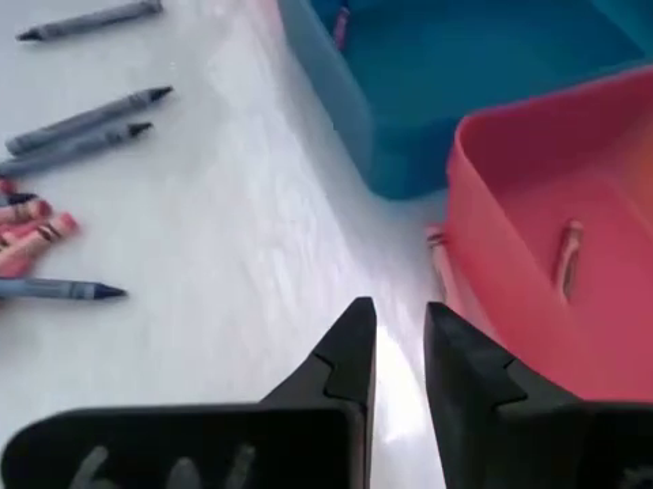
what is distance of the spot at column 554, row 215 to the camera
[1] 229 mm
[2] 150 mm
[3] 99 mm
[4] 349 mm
[1]
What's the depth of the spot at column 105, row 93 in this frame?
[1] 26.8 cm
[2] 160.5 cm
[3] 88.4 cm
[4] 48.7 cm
[1]
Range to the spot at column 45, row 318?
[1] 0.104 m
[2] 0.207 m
[2]
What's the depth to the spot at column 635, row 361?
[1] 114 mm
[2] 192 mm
[2]
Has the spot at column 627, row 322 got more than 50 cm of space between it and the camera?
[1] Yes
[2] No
[2]
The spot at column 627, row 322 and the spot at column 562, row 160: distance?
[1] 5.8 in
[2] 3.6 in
[2]
